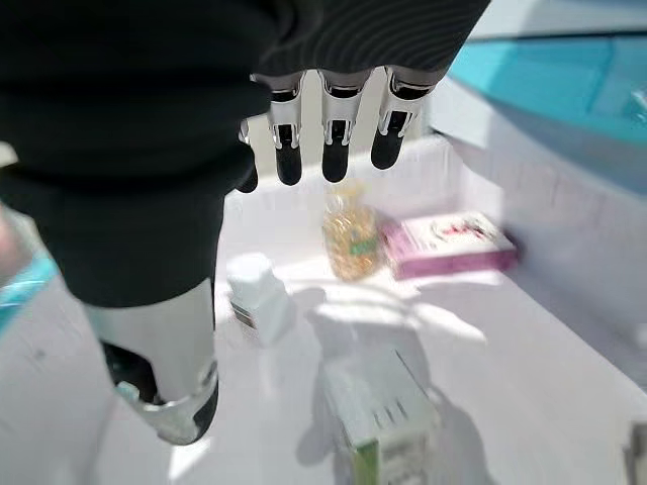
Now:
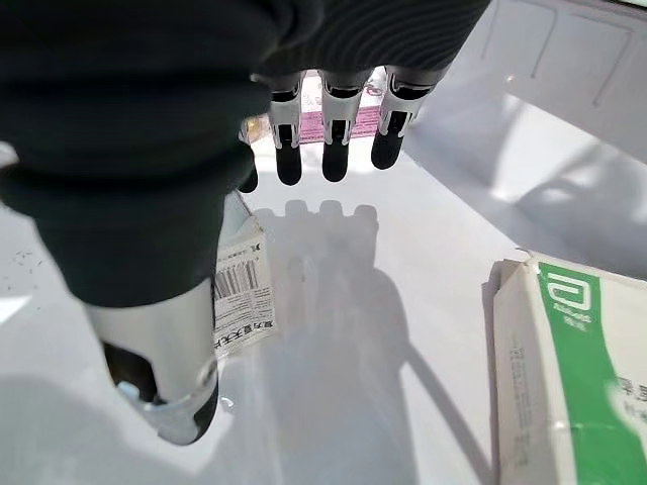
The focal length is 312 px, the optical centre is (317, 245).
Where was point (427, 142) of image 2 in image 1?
[536, 287]
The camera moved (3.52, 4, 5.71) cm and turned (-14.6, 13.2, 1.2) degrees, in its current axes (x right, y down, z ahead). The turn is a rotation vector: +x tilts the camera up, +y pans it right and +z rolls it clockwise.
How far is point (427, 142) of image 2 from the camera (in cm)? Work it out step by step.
Same point in image 1: (536, 287)
Lens distortion: small
Corrected for the turn = (536, 287) rotated by (14.6, -13.2, -1.2) degrees = (442, 203)
Shift in y = 203 − 142 = 61 px
Pixels from centre = 203 − 245 = -42 px
Depth = (focal length × move down − pixels from centre × move ahead) / shift = (312 × 4 − (-42) × 5.71) / 61 = (1248 − (-239.82)) / 61 = 1487.82 / 61 = 24.4 cm
